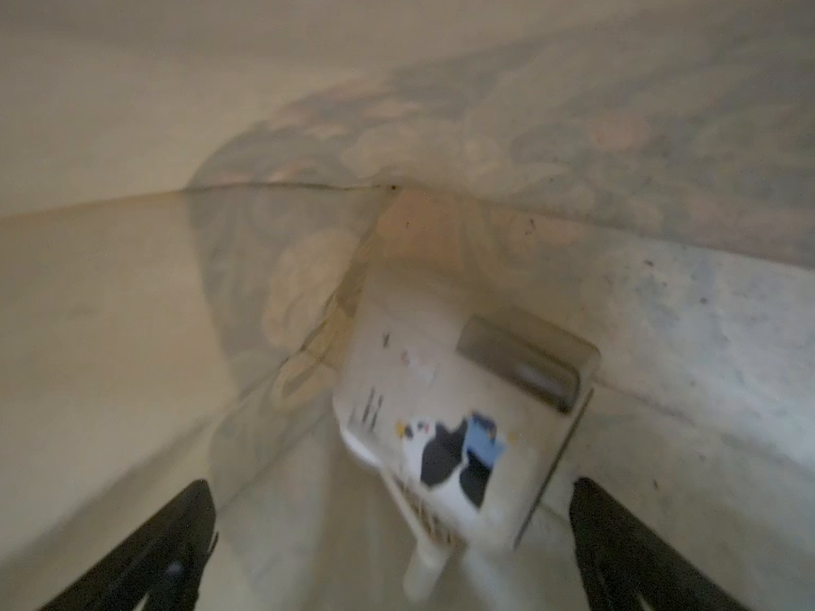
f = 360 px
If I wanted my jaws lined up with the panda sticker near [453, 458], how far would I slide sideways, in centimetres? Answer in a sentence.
The lateral shift required before the jaws line up with the panda sticker near [453, 458] is 1.8 centimetres to the right.

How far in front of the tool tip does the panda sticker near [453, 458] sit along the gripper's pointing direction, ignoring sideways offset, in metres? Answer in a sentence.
Along where the gripper points, the separation between its tips and the panda sticker near [453, 458] is 0.011 metres.

